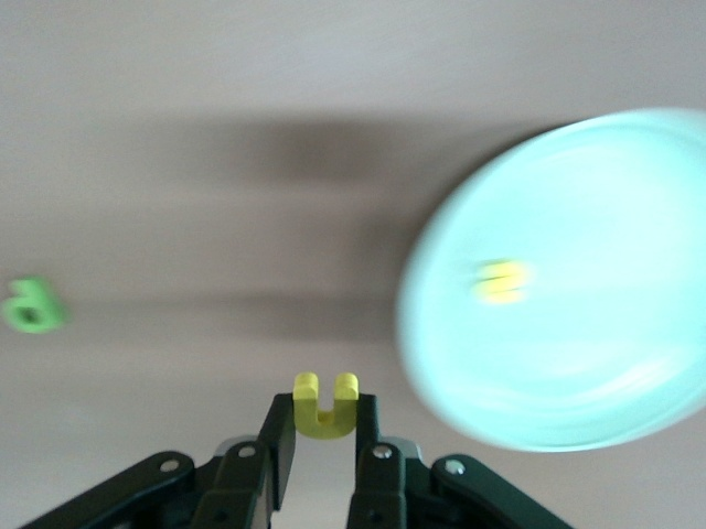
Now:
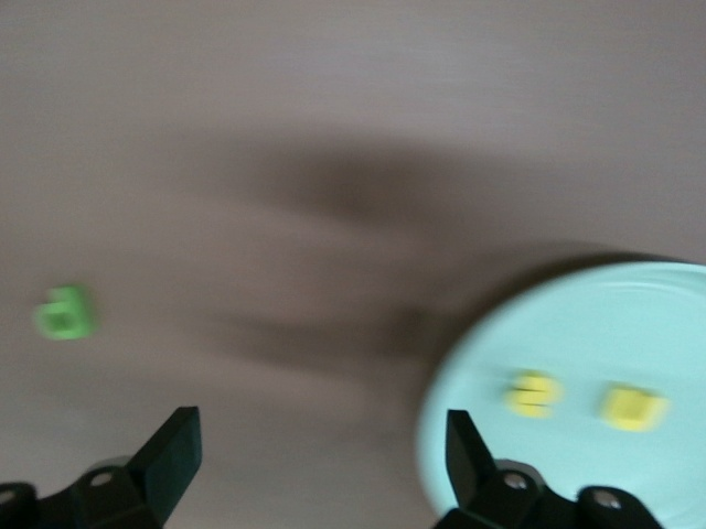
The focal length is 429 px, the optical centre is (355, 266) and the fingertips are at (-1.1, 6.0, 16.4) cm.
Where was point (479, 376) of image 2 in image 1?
[451, 276]
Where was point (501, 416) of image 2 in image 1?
[479, 310]
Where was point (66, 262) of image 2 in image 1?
[21, 254]
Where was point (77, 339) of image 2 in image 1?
[50, 332]
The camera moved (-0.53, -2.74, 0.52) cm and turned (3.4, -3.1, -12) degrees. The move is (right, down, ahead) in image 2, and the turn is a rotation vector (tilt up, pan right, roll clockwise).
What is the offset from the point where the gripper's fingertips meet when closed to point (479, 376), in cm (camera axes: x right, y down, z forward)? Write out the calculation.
In image 1: (451, 276)
Lens distortion: small
Without the rotation = (451, 276) rotated by (-3.4, 3.1, 12) degrees = (469, 324)
Disparity in y = 324 - 376 = -52 px
Pixels from centre = 324 - 266 = 58 px
Depth = (focal length * move down - pixels from centre * move ahead) / disparity = (429 * (-2.74) - 58 * 0.52) / (-52) = (-1175.46 - 30.16) / (-52) = -1205.62 / (-52) = 23.2 cm
Right of the camera = (x - centre x) * depth / focal length = (479 - 355) * 23.2 / 429 = 6.7 cm
Down from the camera = (y - centre y) * depth / focal length = (376 - 266) * 23.2 / 429 = 5.9 cm
Offset = (right, down, depth) - fingertips = (6.7, 5.9, 23.2) - (-1.1, 6.0, 16.4) = (7.8, -0.1, 6.8) cm
If I closed now, would that point be between the fingertips? no
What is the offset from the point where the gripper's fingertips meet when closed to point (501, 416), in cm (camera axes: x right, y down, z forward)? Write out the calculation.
In image 1: (479, 310)
Lens distortion: small
Without the rotation = (479, 310) rotated by (-3.4, 3.1, 12) degrees = (491, 365)
Disparity in y = 365 - 416 = -51 px
Pixels from centre = 365 - 266 = 99 px
Depth = (focal length * move down - pixels from centre * move ahead) / disparity = (429 * (-2.74) - 99 * 0.52) / (-51) = (-1175.46 - 51.48) / (-51) = -1226.94 / (-51) = 24.1 cm
Right of the camera = (x - centre x) * depth / focal length = (501 - 355) * 24.1 / 429 = 8.2 cm
Down from the camera = (y - centre y) * depth / focal length = (416 - 266) * 24.1 / 429 = 8.4 cm
Offset = (right, down, depth) - fingertips = (8.2, 8.4, 24.1) - (-1.1, 6.0, 16.4) = (9.3, 2.4, 7.7) cm
If I closed now, would that point be between the fingertips? no
